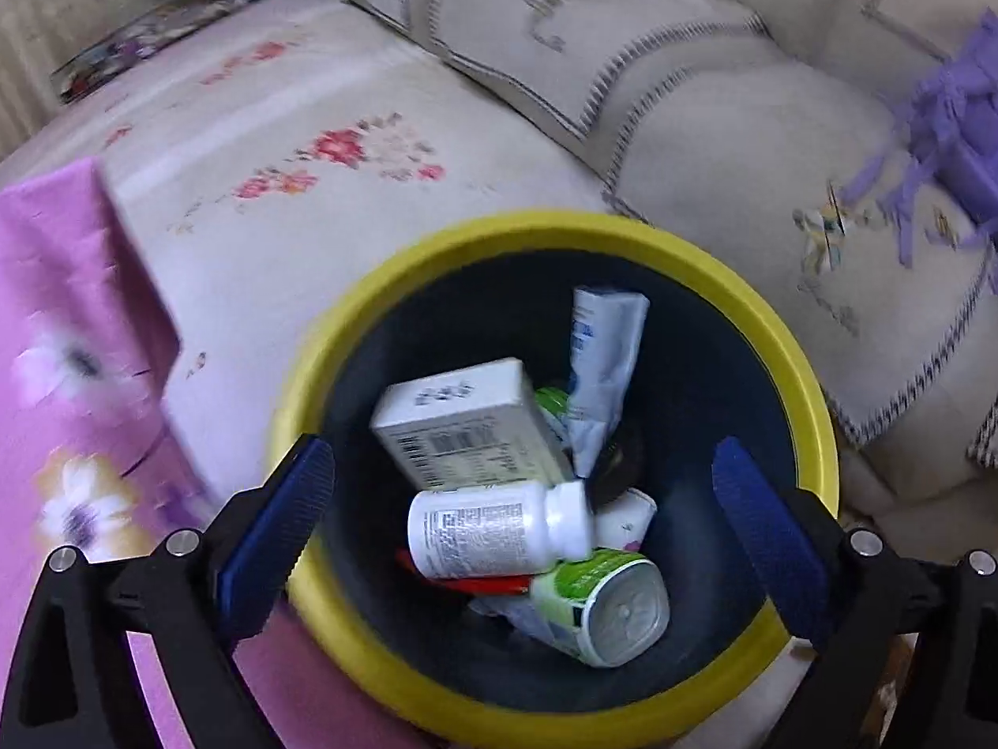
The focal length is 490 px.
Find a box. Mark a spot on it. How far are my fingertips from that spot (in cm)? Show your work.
Where the fingertips would meet: at (515, 437), depth ~ 13.1 cm
Box: at (467, 422), depth ~ 20.6 cm
Ahead = object depth - fingertip depth = 20.6 - 13.1 = 7.5 cm
Right of the fingertips ~ -2.1 cm
Down from the fingertips ~ 1.4 cm
Total distance = sqrt(ahead**2 + right**2 + down**2) = sqrt(7.5**2 + (-2.1)**2 + 1.4**2) = 7.9 cm
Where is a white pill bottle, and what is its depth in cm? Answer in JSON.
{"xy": [499, 528], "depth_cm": 20.0}
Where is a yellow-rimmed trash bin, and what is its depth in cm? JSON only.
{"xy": [799, 359], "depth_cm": 19.0}
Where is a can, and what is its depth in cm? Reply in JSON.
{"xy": [602, 604], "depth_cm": 17.9}
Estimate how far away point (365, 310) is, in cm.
19.7
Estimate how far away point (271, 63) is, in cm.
121.8
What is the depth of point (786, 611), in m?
0.067
